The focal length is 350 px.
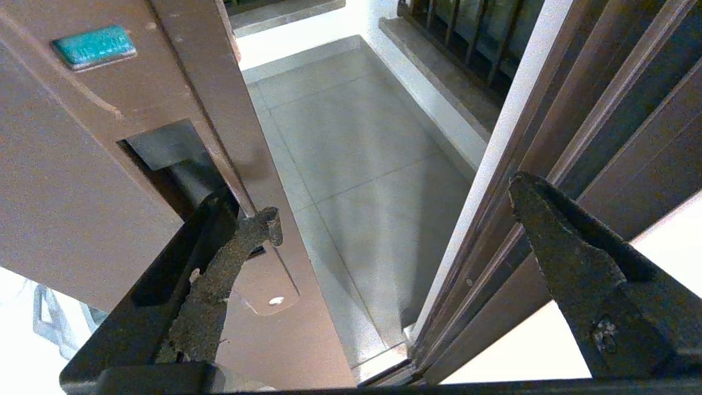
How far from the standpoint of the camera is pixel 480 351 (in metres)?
0.603

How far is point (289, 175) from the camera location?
146.6 cm

